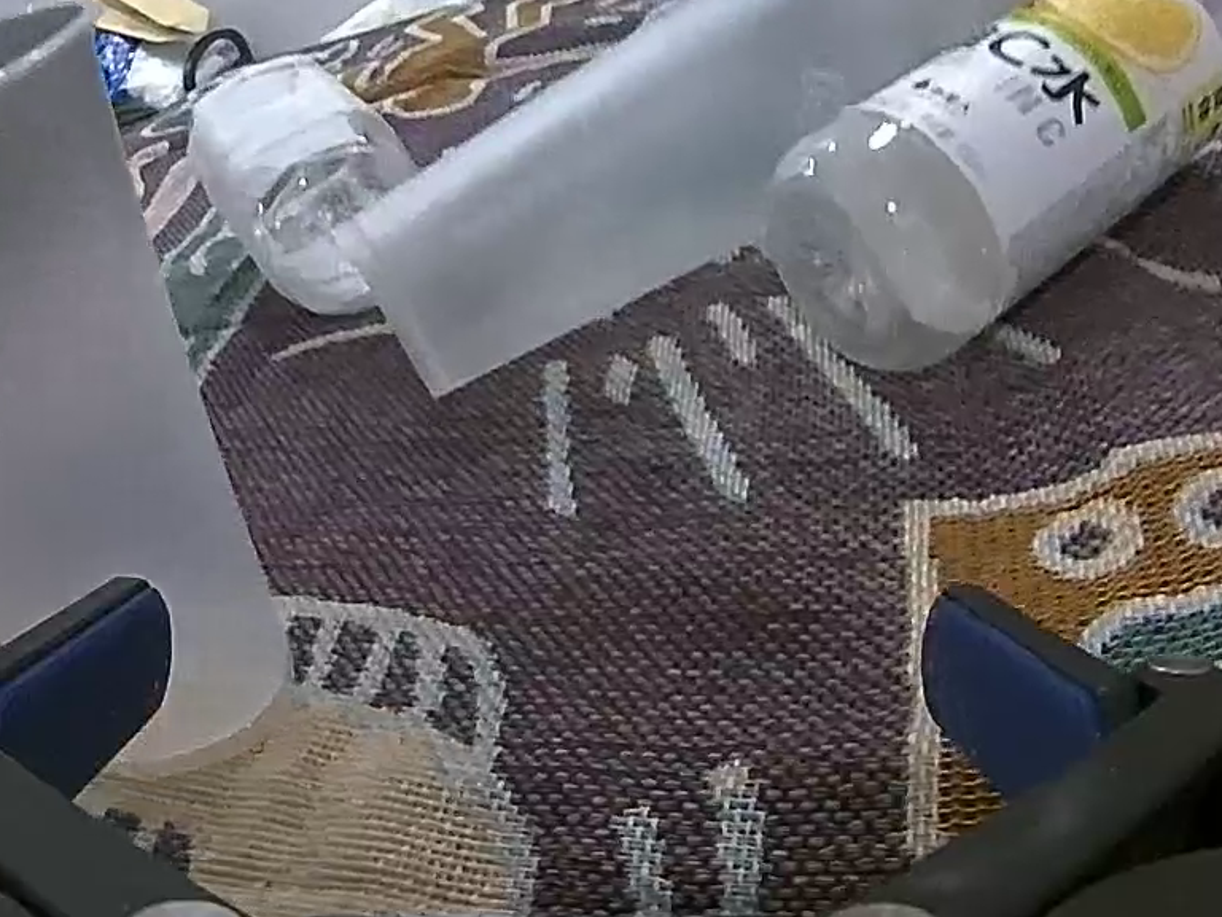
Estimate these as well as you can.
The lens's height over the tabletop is 16.7 centimeters.
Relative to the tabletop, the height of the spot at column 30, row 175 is 12.9 centimeters.
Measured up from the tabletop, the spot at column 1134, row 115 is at 3.9 centimeters.
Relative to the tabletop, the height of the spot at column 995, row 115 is 5.3 centimeters.
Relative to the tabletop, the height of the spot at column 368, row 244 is 5.0 centimeters.
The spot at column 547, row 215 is 3.9 centimeters above the tabletop.
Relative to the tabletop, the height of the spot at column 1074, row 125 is 4.4 centimeters.
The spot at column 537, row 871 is 0.0 centimeters above the tabletop.
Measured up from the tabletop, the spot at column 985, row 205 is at 4.0 centimeters.
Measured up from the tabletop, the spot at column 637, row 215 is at 3.0 centimeters.
